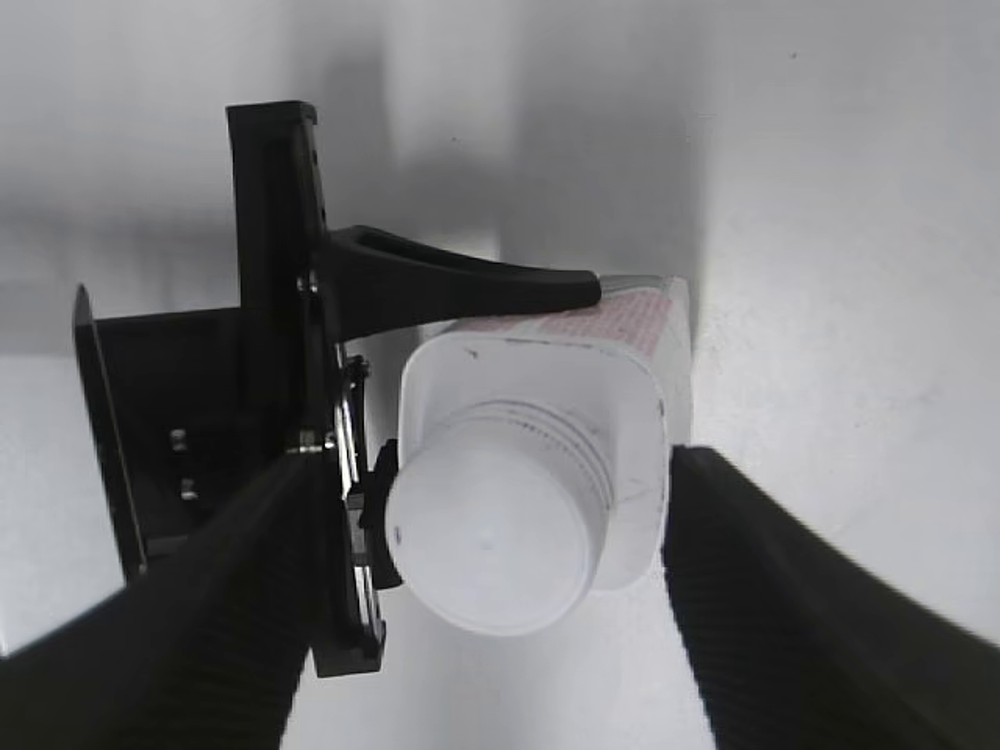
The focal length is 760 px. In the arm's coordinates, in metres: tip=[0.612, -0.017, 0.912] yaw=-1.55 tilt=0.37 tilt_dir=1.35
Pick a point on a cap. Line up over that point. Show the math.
Cap: pixel (492, 533)
Spot straight below the gripper: (513, 481)
Offset right in the image ≈ -0.003 m
Offset up in the image ≈ -0.010 m
Image right, in the arm's axes = (cos(yaw), sin(yaw)) = (cos(-1.55), sin(-1.55)) = (0.021, -1.000)
Image up, in the arm's axes = (-sin(yaw), cos(yaw)) = (1.000, 0.021)
Move = offset right × image right + offset up × image up = -0.003 × (0.021, -1.000) + (-0.010) × (1.000, 0.021) = (-0.010, 0.003) m
New position = tip + move = (0.612, -0.017) + (-0.010, 0.003) = (0.602, -0.014) m
Distance to move = √((-0.010)² + 0.003²) = 0.010 m
Lined up before the move (within 0.02 m)? 0.010 < 0.02, so yes
